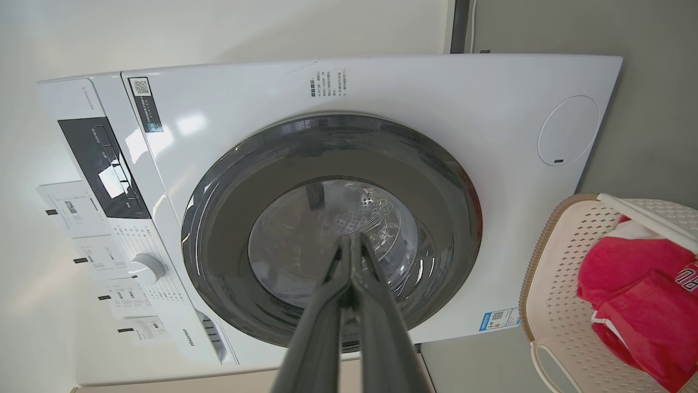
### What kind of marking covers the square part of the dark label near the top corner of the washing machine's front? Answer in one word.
QR

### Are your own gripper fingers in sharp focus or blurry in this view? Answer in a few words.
Blurry, out of focus

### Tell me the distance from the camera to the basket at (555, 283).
Roughly 18.9 inches.

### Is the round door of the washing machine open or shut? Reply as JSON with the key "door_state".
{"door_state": "shut"}

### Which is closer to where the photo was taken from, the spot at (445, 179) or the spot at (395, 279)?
The closer one is the spot at (445, 179).

